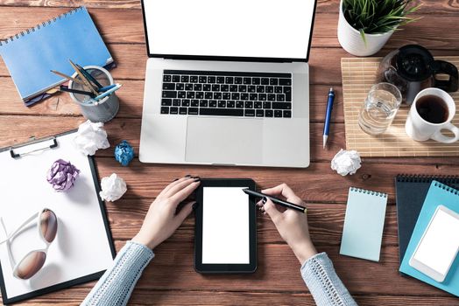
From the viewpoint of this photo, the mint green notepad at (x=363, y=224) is 146.7 centimetres away.
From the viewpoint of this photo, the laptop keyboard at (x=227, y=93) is 153.6 centimetres away.
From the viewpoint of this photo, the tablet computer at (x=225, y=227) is 145.3 centimetres away.
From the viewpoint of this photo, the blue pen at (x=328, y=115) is 152.4 centimetres away.
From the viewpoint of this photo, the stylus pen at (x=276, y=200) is 144.8 centimetres away.
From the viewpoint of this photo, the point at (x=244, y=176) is 149.3 centimetres away.
